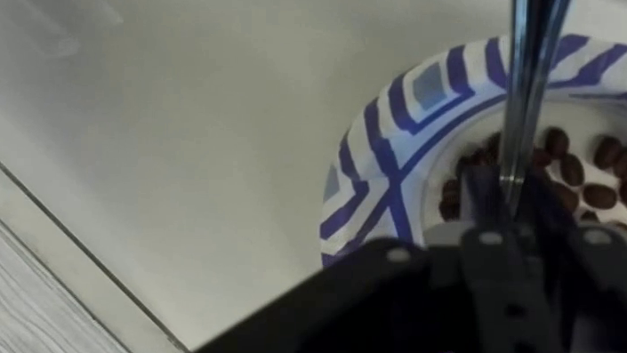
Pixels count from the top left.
Give the depth of pixel x=488, y=119 relative to the camera.
A. 8.2 inches
B. 12.2 inches
=> A.
distance from pixel x=253, y=125 to pixel x=478, y=250?
A. 6.0 inches
B. 8.6 inches
=> A.
Does pixel x=478, y=250 appear deeper in the image than pixel x=253, y=125?
A. No
B. Yes
=> A.
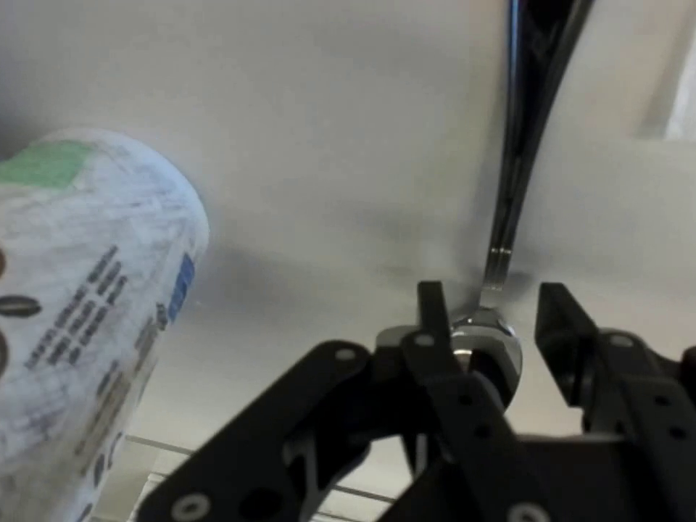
Give the depth of pixel x=533, y=46 relative to the camera.
A. 9.1 inches
B. 4.9 inches
C. 1.4 inches
D. 2.6 inches
=> B.
distance from pixel x=533, y=46 to pixel x=230, y=388?
A. 7.4 inches
B. 15.5 inches
C. 1.7 inches
D. 3.5 inches
=> A.
Does pixel x=354, y=141 appear deeper in the image than pixel x=662, y=109?
A. No
B. Yes
=> B.
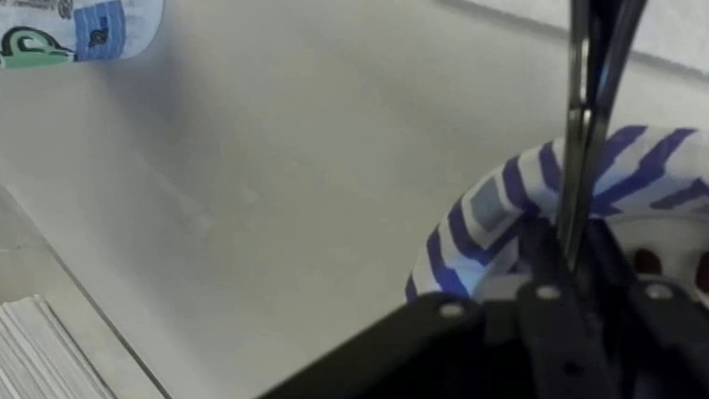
Give the depth of pixel x=232, y=10 relative to the camera.
A. 16.2 inches
B. 10.8 inches
=> B.
distance from pixel x=441, y=103 to pixel x=522, y=237?
A. 2.8 inches
B. 4.6 inches
=> A.
Does pixel x=522, y=237 appear deeper in the image than pixel x=82, y=380?
A. Yes
B. No
=> B.
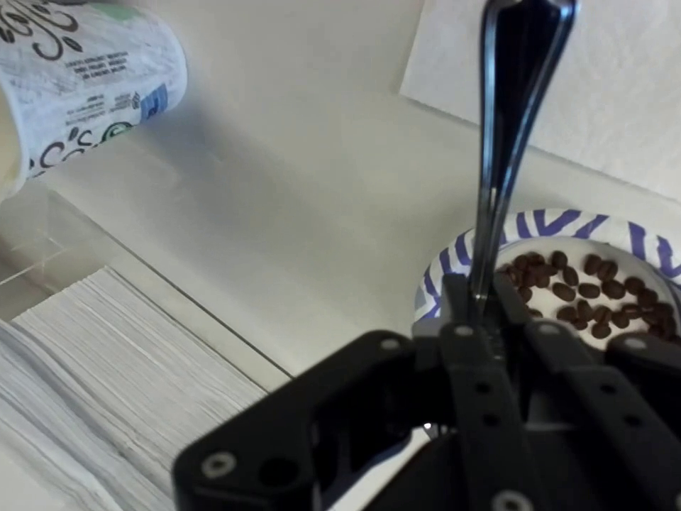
Give the depth of pixel x=176, y=48 relative to the camera.
A. 17.6 inches
B. 8.0 inches
C. 11.8 inches
=> C.
distance from pixel x=381, y=29 to pixel x=643, y=65?
A. 4.5 inches
B. 3.1 inches
C. 2.1 inches
=> A.
Does pixel x=215, y=257 appear deeper in the image than pixel x=514, y=121?
A. No
B. Yes
=> B.
